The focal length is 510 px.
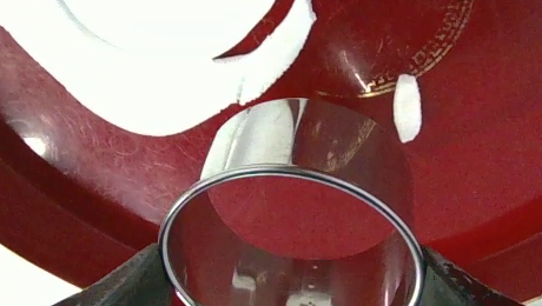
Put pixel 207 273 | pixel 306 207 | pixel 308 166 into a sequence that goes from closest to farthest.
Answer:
pixel 308 166
pixel 207 273
pixel 306 207

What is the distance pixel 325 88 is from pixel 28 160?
0.370 feet

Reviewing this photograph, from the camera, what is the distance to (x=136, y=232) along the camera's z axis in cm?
21.4

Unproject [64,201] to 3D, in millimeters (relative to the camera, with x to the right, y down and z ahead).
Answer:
(-81, 20, 202)

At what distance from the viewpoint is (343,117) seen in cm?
13.9

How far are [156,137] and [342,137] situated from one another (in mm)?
82

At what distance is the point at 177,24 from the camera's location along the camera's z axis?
0.156 metres

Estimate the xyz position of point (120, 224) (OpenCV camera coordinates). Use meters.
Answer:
(-0.062, 0.030, 0.211)

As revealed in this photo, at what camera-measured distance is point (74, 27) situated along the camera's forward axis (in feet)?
0.516

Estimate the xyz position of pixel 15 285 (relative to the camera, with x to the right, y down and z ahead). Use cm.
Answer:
(-12.0, 6.3, 23.8)

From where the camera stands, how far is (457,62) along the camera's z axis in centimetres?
17.1

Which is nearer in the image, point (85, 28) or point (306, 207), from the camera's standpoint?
point (85, 28)

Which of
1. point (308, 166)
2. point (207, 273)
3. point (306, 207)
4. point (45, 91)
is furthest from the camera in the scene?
point (306, 207)

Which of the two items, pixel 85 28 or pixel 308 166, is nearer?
pixel 308 166

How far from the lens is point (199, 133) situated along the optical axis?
0.185 m

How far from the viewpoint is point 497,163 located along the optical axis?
0.647 ft

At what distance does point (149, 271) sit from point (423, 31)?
11.2 centimetres

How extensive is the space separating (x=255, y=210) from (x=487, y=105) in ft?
0.314

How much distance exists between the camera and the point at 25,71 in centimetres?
17.2

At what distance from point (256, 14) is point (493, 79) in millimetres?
85

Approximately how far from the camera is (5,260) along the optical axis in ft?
0.747

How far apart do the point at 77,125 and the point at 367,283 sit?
114 mm
